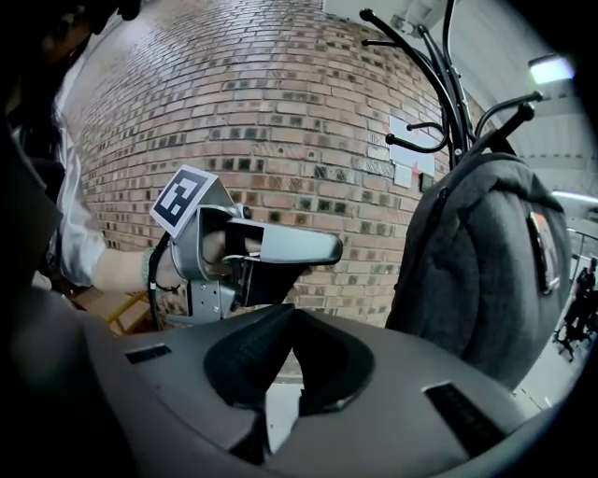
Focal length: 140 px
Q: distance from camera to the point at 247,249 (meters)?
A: 0.114 m
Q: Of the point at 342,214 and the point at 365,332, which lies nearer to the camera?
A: the point at 365,332
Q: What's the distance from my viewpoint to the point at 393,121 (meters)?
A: 0.429 m
